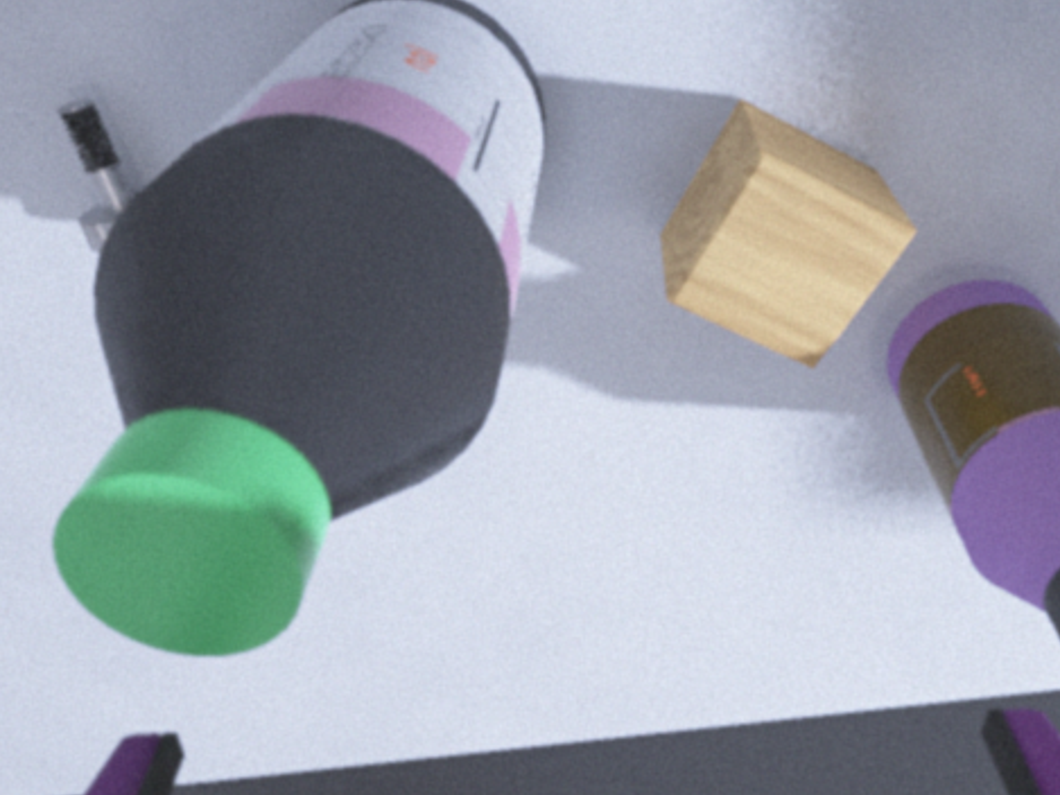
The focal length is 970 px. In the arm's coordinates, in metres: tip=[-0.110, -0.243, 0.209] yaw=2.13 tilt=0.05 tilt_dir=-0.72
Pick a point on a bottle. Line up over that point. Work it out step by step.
Bottle: pixel (303, 319)
Spot straight below the gripper: (599, 202)
Gap right in the image ≈ -0.039 m
Gap up in the image ≈ 0.042 m (as if seen from straight overhead; perspective puts the point's pixel below the landing spot)
Image right, in the arm's axes = (cos(yaw), sin(yaw)) = (cos(2.13), sin(2.13)) = (-0.531, 0.848)
Image up, in the arm's axes = (-sin(yaw), cos(yaw)) = (-0.848, -0.531)
Move = gap right × image right + gap up × image up = -0.039 × (-0.531, 0.848) + 0.042 × (-0.848, -0.531) = (-0.015, -0.055) m
Goal = tip + move = (-0.110, -0.243) + (-0.015, -0.055) = (-0.125, -0.298) m
Distance to move = √((-0.015)² + (-0.055)²) = 0.057 m
Already lined up (within 0.02 m)? 0.057 ≥ 0.02, so no
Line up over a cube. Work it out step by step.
Cube: pixel (780, 236)
Spot straight below the gripper: (599, 202)
Gap right in the image ≈ 0.044 m
Gap up in the image ≈ 0.009 m (as if seen from straight overhead; perspective puts the point's pixel below the landing spot)
Image right, in the arm's axes = (cos(yaw), sin(yaw)) = (cos(2.13), sin(2.13)) = (-0.531, 0.848)
Image up, in the arm's axes = (-sin(yaw), cos(yaw)) = (-0.848, -0.531)
Move = gap right × image right + gap up × image up = 0.044 × (-0.531, 0.848) + 0.009 × (-0.848, -0.531) = (-0.031, 0.033) m
Goal = tip + move = (-0.110, -0.243) + (-0.031, 0.033) = (-0.141, -0.210) m
Distance to move = √((-0.031)² + 0.033²) = 0.045 m
Already lined up (within 0.02 m)? 0.045 ≥ 0.02, so no
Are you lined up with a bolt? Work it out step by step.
Bolt: pixel (98, 168)
Spot straight below the gripper: (599, 202)
Gap right in the image ≈ -0.135 m
Gap up in the image ≈ 0.017 m
Image right, in the arm's axes = (cos(yaw), sin(yaw)) = (cos(2.13), sin(2.13)) = (-0.531, 0.848)
Image up, in the arm's axes = (-sin(yaw), cos(yaw)) = (-0.848, -0.531)
Move = gap right × image right + gap up × image up = -0.135 × (-0.531, 0.848) + 0.017 × (-0.848, -0.531) = (0.057, -0.124) m
Goal = tip + move = (-0.110, -0.243) + (0.057, -0.124) = (-0.053, -0.367) m
Distance to move = √(0.057² + (-0.124)²) = 0.136 m
Lined up (within 0.02 m)? 0.136 ≥ 0.02, so no
